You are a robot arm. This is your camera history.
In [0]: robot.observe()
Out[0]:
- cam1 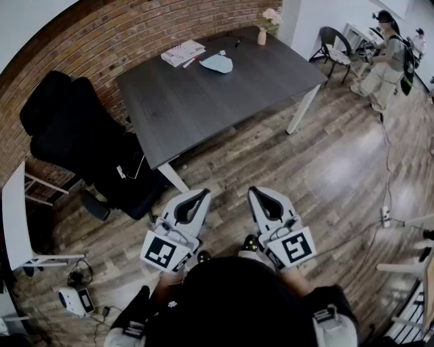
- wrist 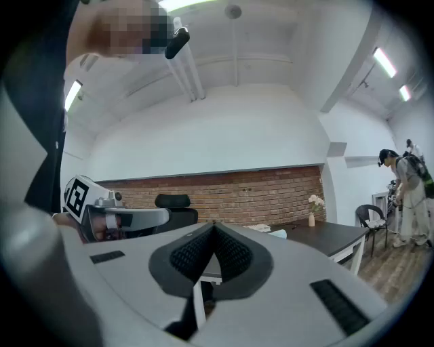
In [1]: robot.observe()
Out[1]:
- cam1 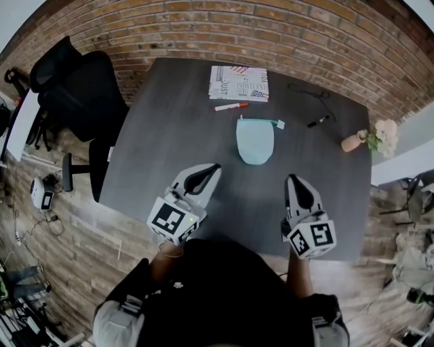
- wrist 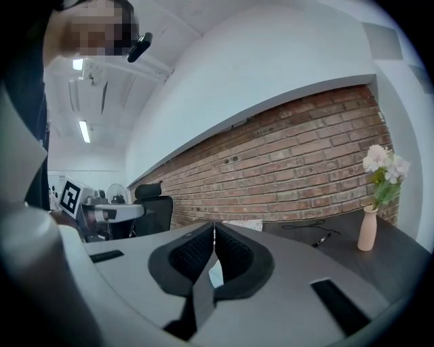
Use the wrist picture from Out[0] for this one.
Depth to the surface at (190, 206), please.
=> Roughly 4.2ft.
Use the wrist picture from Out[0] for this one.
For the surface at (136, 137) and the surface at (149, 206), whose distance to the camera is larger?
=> The surface at (136, 137) is the more distant one.
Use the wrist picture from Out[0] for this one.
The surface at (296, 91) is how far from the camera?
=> The depth is 4.2ft.
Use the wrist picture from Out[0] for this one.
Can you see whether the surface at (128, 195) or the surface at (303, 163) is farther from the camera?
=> The surface at (128, 195), it's more distant.
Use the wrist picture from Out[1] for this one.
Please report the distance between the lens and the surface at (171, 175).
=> I'd estimate 4.0ft.
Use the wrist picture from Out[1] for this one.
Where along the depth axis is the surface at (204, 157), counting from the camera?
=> It's about 2.9ft away.
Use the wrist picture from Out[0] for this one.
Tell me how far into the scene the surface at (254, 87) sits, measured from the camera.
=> About 4.8ft from the camera.
